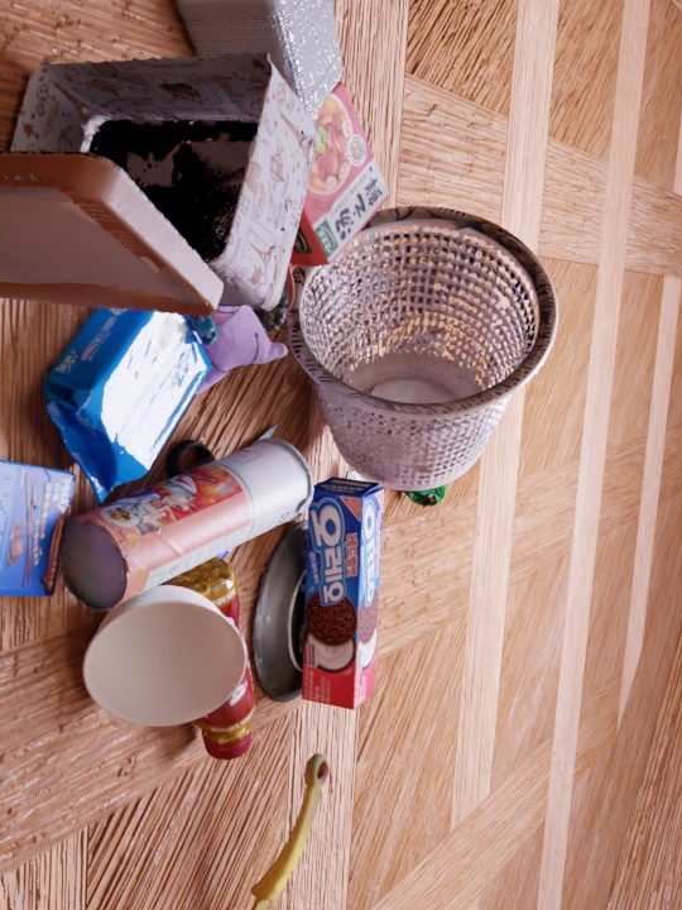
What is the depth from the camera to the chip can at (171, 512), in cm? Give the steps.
Opposite edges: (64, 576), (306, 461)
True size parallel to the image plane ≈ 19.9 cm
Apparent size = √((306 − 64)² + (576 − 461)²) = 268 px
Focal length ≈ 1160 px
Distance = focal length × true size ÷ apparent size = 1160 × 19.9 ÷ 268 = 86.1 cm
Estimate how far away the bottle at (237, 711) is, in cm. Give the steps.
Opposite edges: (196, 566), (238, 756)
True size parallel to the image plane ≈ 15.9 cm
Apparent size = √((238 − 196)² + (756 − 566)²) = 195 px
Distance = focal length × true size ÷ apparent size = 1160 × 15.9 ÷ 195 = 94.6 cm
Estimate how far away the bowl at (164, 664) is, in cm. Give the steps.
Opposite edges: (82, 660), (248, 660)
True size parallel to the image plane ≈ 12.2 cm
Apparent size = 248 − 82 = 166 px
Distance = focal length × true size ÷ apparent size = 1160 × 12.2 ÷ 166 = 85.3 cm
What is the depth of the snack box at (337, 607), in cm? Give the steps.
Opposite edges: (346, 479), (336, 705)
True size parallel to the image plane ≈ 21.1 cm
Apparent size = √((346 − 336)² + (705 − 479)²) = 226 px
Distance = focal length × true size ÷ apparent size = 1160 × 21.1 ÷ 226 = 108.3 cm
